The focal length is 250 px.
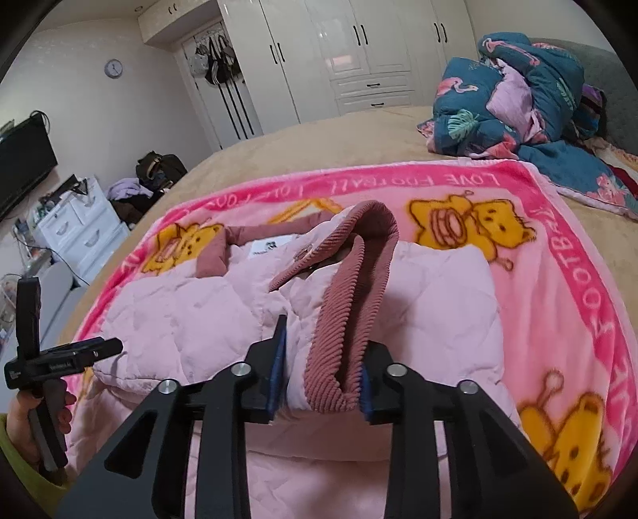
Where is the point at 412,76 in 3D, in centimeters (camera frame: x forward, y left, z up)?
(171.6, -91.5, 179.0)

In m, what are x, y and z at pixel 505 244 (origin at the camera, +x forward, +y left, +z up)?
(0.278, -0.274, 0.025)

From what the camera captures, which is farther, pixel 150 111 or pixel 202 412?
pixel 150 111

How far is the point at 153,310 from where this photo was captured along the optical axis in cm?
25.6

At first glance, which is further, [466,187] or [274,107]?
[274,107]

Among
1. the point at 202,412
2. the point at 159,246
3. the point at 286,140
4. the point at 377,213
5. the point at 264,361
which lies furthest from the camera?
the point at 286,140

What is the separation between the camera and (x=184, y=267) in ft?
1.26

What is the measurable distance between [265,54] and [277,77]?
298 mm

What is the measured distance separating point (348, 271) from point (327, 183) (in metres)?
0.47

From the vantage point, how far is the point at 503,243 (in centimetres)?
28.1

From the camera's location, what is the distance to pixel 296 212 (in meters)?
0.48

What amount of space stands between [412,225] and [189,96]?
3.52 m

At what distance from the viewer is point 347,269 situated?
0.349 feet

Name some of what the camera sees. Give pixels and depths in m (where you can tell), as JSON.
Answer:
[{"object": "pink quilted jacket", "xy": [435, 308], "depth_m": 0.193}, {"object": "bundled blue flamingo-print quilt", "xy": [514, 88]}, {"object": "tan bed cover", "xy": [319, 140], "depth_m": 0.943}, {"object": "pink teddy-bear blanket", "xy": [558, 256]}]

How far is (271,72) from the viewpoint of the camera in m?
1.82

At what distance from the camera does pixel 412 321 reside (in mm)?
192

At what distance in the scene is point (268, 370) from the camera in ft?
0.25

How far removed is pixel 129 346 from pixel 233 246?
0.24 metres
